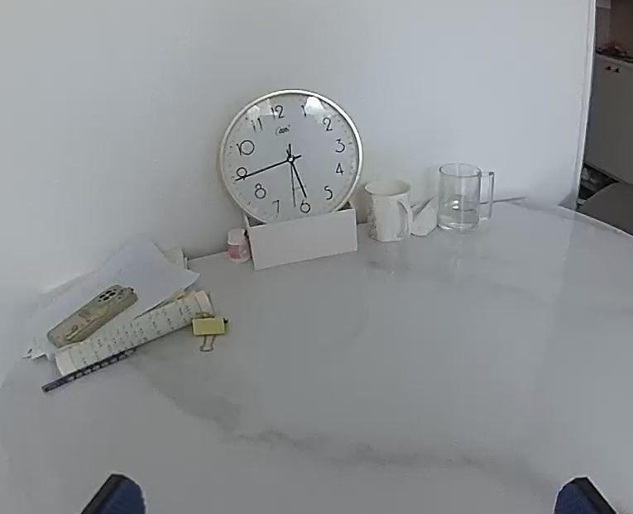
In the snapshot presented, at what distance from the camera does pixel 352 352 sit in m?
0.690

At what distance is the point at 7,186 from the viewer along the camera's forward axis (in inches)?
31.43

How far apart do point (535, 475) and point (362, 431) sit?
206 mm

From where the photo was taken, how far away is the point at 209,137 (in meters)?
0.893

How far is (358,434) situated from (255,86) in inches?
24.39

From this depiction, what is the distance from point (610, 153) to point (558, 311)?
216.4 centimetres

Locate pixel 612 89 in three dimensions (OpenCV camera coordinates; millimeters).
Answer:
(1510, -951, 2258)

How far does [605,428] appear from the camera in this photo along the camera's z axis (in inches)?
20.44

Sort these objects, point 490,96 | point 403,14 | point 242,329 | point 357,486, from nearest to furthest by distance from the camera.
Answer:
1. point 357,486
2. point 242,329
3. point 403,14
4. point 490,96

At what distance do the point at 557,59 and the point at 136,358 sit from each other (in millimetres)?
1048

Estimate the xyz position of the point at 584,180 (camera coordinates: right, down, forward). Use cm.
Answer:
(152.4, -49.8, 264.5)

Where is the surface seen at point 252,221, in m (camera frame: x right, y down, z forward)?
(-0.119, -0.069, 0.951)

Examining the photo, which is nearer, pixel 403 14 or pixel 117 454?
pixel 117 454

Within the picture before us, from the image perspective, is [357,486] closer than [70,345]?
Yes

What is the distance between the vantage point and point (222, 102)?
87.0 cm

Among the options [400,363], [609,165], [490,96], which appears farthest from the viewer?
[609,165]

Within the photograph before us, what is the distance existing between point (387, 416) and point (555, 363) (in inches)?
9.95

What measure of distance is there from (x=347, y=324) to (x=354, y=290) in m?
0.093

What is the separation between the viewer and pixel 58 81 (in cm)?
75.8

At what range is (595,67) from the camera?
2.338 meters

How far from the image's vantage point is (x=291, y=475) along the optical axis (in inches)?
20.33

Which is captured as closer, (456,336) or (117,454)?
(117,454)

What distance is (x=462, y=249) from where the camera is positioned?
0.921m
